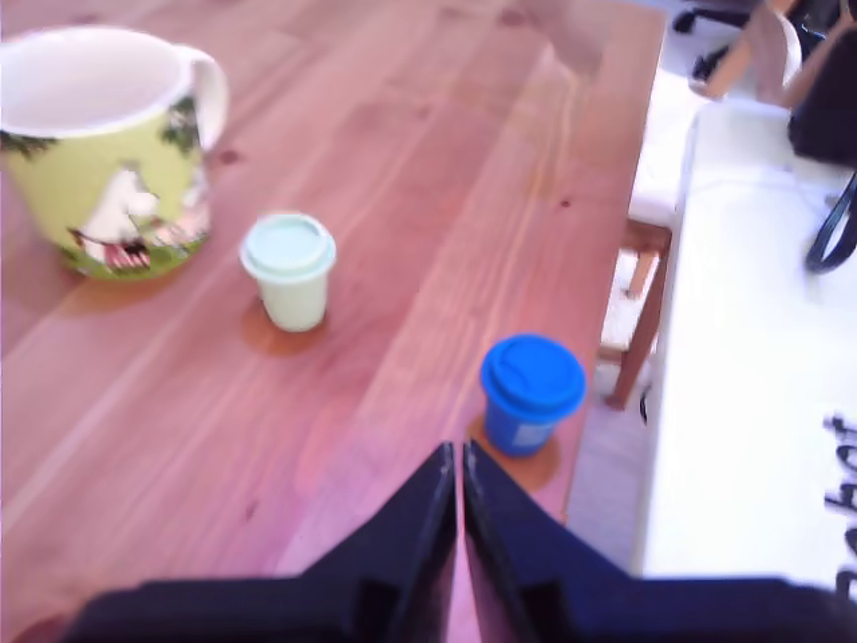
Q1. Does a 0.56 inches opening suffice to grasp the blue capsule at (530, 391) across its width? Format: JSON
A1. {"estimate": false}

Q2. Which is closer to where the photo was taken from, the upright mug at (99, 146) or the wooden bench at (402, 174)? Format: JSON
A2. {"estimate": "upright mug"}

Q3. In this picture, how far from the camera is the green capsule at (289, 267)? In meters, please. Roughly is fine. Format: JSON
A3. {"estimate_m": 0.23}

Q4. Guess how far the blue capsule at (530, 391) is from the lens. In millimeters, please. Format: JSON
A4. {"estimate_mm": 202}

